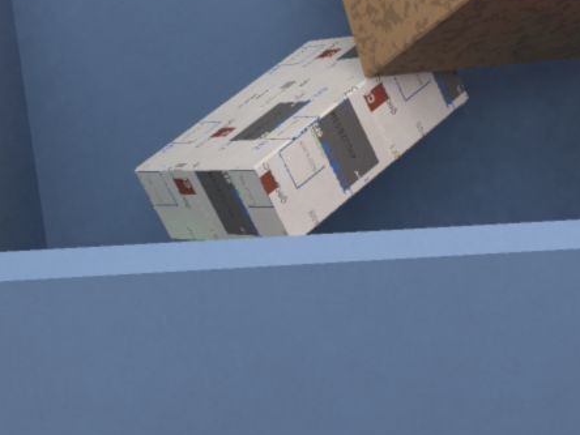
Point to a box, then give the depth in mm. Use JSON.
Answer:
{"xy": [293, 145], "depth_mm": 475}

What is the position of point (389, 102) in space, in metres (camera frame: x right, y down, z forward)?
(0.033, -0.038, 0.499)

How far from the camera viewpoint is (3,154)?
54.7 centimetres

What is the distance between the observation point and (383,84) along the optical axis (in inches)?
19.58

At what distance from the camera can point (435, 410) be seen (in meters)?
0.32

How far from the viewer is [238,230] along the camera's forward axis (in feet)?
1.62

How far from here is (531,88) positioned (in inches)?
23.56

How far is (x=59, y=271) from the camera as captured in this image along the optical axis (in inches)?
12.01

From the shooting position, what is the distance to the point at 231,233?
0.50 metres

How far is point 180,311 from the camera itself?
0.31m
